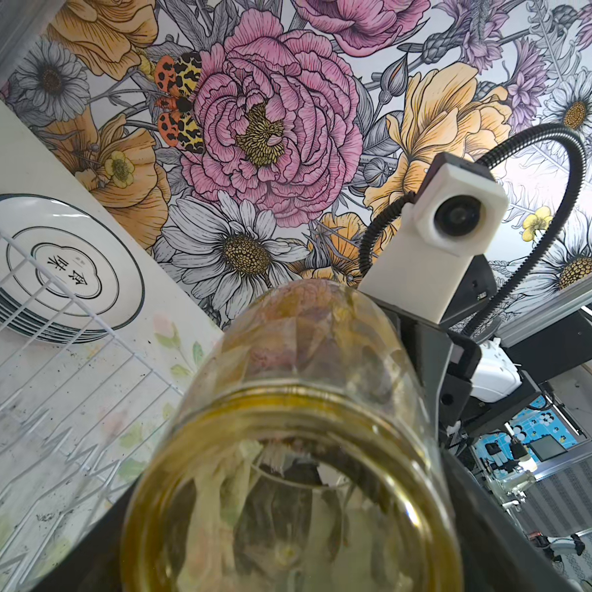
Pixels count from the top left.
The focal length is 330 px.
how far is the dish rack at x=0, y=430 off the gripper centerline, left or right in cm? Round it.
left by 28 cm
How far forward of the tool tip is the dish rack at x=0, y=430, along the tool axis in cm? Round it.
17 cm
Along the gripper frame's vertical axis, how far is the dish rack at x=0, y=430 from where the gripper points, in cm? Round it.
down by 17 cm
